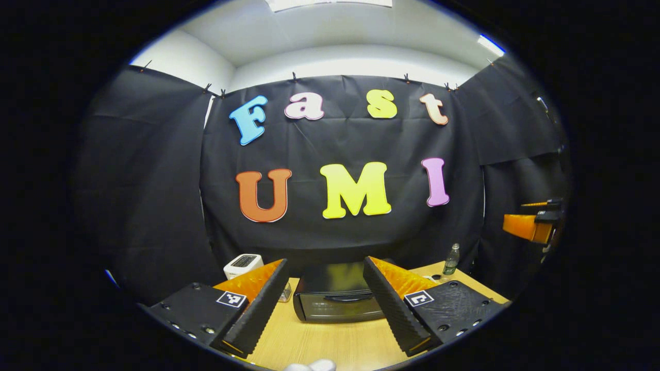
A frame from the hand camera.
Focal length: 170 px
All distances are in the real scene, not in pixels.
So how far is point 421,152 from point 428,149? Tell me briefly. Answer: About 6.4 centimeters, straight-line.
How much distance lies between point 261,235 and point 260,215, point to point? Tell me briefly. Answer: About 11.2 centimeters, straight-line.
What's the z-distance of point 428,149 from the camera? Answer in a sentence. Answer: Its depth is about 78.1 centimeters.
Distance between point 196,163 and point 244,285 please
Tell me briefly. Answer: Approximately 94.6 centimeters.
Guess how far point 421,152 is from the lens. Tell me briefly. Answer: Roughly 78.1 centimeters.
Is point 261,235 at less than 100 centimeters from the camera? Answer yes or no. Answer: yes
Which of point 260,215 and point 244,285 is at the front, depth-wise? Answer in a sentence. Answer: It looks like point 244,285 is nearer.
